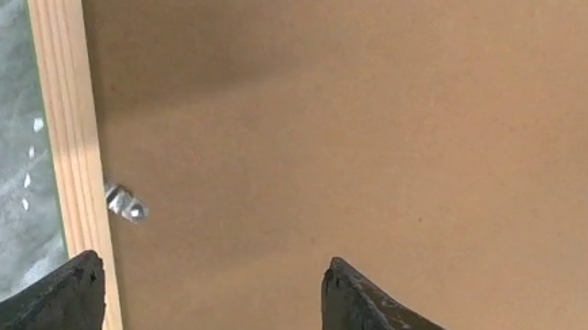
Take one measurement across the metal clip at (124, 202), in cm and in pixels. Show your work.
Actual size ≈ 1.7 cm
Endpoints: (106, 193), (147, 214)
Size in pixels = √((147 − 106)² + (214 − 193)²) = 46 px
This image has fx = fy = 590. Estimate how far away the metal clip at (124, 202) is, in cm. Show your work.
Distance = focal length × actual size / size in pixels = 590 × 1.7 / 46 = 21.8 cm
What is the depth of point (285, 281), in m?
0.252
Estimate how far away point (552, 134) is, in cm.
28.0
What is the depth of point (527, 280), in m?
0.316
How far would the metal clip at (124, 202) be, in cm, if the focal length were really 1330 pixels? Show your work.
Distance = focal length × actual size / size in pixels = 1330 × 1.7 / 46 = 49.2 cm
